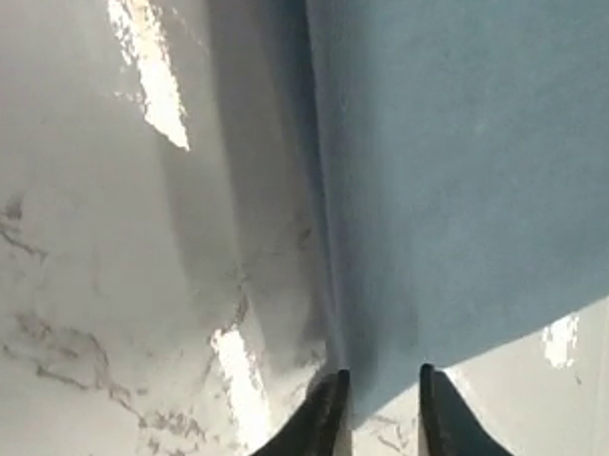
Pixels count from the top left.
For this image, determine the depth of pixel (443, 318). I'd estimate 18.7 centimetres.
From the camera's point of view, is pixel (599, 181) more than 37 centimetres away? No
Say the depth of pixel (589, 161). Estimated at 19.1 centimetres.
i need the depth for pixel (493, 21) Maybe 15.5 centimetres.
Relative to the camera, is pixel (111, 221) nearer than pixel (441, 205)? Yes
what is distance of pixel (328, 169) to the camera Roughly 15.2 centimetres.
